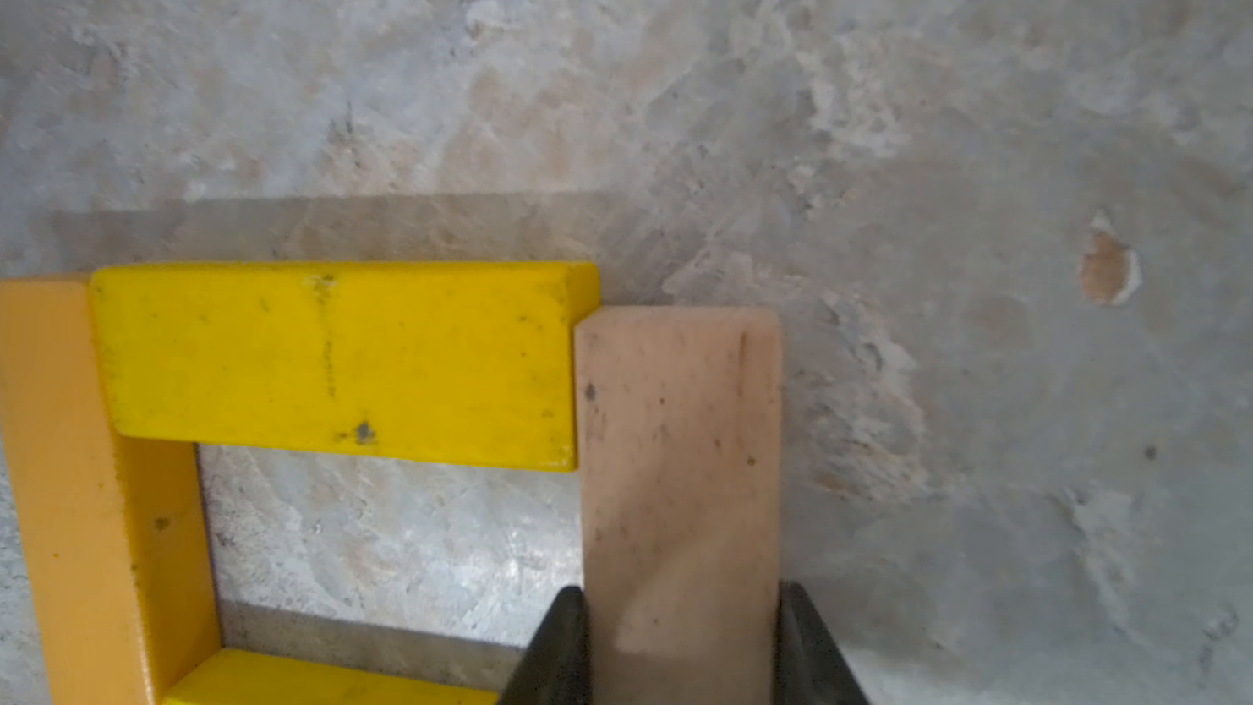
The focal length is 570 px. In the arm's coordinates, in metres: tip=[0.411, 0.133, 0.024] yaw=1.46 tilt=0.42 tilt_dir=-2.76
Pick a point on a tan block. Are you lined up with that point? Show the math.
Tan block: pixel (675, 451)
Spot straight below the gripper: (675, 611)
Gap right in the image ≈ 0.002 m
Gap up in the image ≈ 0.029 m
Image right, in the arm's axes = (cos(yaw), sin(yaw)) = (cos(1.46), sin(1.46)) = (0.111, 0.994)
Image up, in the arm's axes = (-sin(yaw), cos(yaw)) = (-0.994, 0.111)
Move = gap right × image right + gap up × image up = 0.002 × (0.111, 0.994) + 0.029 × (-0.994, 0.111) = (-0.029, 0.005) m
New position = tip + move = (0.411, 0.133) + (-0.029, 0.005) = (0.382, 0.138) m
Distance to move = √((-0.029)² + 0.005²) = 0.029 m
Lined up (within 0.02 m)? 0.029 ≥ 0.02, so no
